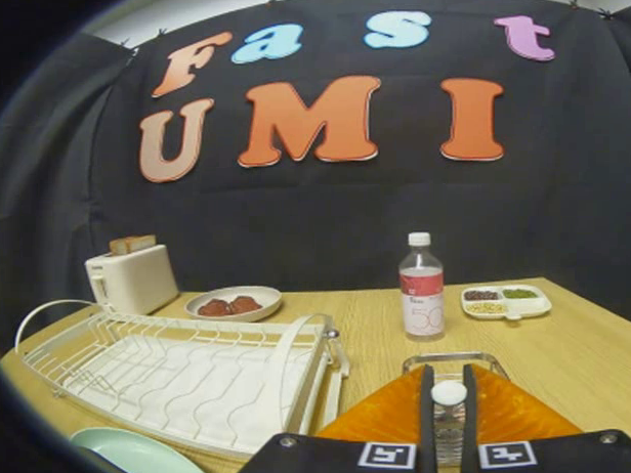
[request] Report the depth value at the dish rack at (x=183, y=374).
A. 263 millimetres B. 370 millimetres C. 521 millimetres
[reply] B.
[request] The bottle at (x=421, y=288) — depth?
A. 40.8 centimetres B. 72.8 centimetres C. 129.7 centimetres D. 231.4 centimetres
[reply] A.
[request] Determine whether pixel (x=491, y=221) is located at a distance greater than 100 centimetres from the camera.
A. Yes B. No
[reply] B.
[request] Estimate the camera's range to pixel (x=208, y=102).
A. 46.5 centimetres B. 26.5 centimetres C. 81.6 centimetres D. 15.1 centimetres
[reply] C.
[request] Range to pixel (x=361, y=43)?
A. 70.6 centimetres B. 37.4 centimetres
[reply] A.
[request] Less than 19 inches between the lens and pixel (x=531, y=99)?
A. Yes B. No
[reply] B.
